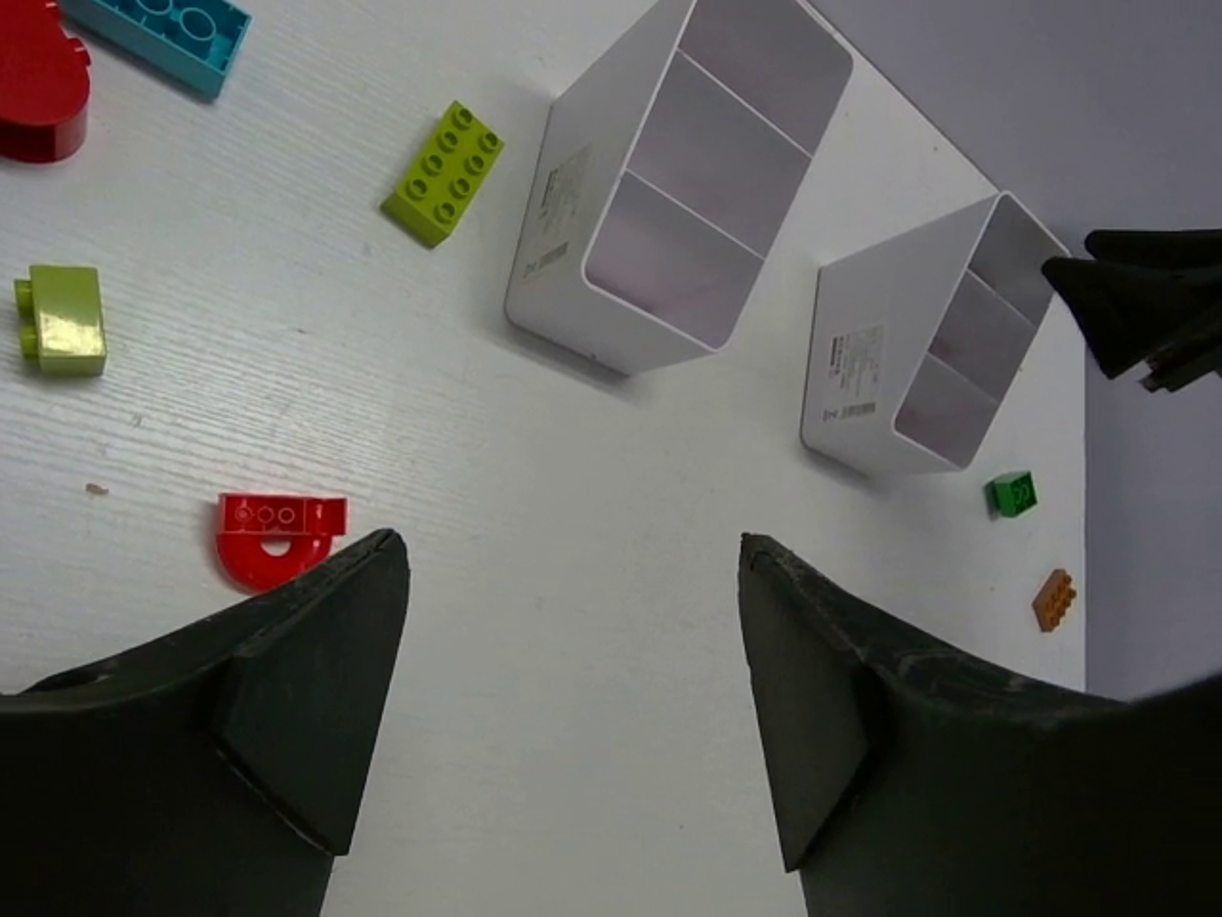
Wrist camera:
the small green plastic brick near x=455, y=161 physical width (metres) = 0.030
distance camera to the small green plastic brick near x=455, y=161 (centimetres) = 36.0
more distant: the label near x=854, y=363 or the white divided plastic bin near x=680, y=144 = label
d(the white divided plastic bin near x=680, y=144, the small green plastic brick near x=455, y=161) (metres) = 0.112
